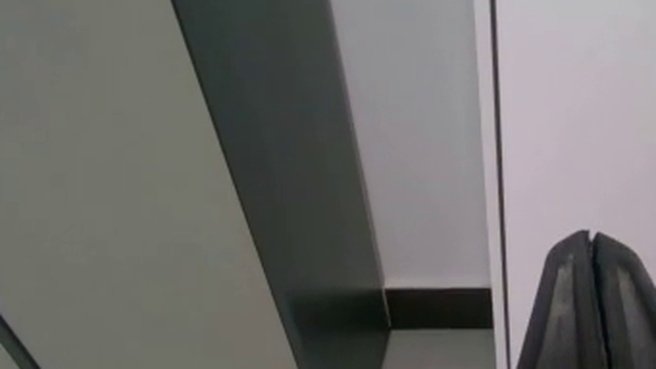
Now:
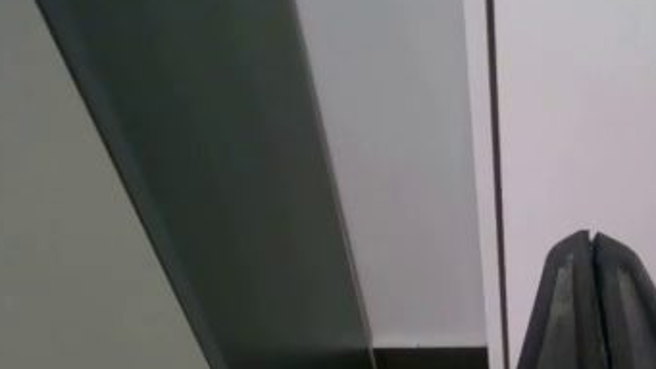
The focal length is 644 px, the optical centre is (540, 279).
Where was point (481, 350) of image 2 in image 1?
[485, 291]
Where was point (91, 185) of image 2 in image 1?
[180, 95]
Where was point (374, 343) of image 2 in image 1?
[386, 284]
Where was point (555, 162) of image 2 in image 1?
[542, 76]
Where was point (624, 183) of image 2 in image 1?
[596, 94]
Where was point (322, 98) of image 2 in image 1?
[346, 55]
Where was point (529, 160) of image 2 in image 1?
[523, 74]
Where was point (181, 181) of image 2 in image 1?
[245, 100]
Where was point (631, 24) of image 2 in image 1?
out of view
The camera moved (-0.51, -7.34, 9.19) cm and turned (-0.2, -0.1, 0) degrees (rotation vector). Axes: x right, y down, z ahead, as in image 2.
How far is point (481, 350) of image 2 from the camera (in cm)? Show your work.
Match in image 1: (485, 291)
Lens distortion: small
Without the rotation = (485, 291) rotated by (0.2, 0.1, 0) degrees = (486, 289)
Shift in y = 289 - 350 = -61 px
Pixels from centre = 289 - 279 = 10 px
Depth = (focal length * move down - pixels from centre * move ahead) / shift = (644 * (-7.34) - 10 * 9.19) / (-61) = (-4726.96 - 91.9) / (-61) = -4818.86 / (-61) = 79.0 cm
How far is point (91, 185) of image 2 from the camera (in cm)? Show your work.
Match in image 1: (180, 95)
Lens distortion: small
Without the rotation = (180, 95) rotated by (0.2, 0.1, 0) degrees = (181, 93)
Shift in y = 93 - 185 = -92 px
Pixels from centre = 93 - 279 = -186 px
Depth = (focal length * move down - pixels from centre * move ahead) / shift = (644 * (-7.34) - (-186) * 9.19) / (-92) = (-4726.96 - (-1709.34)) / (-92) = -3017.62 / (-92) = 32.8 cm
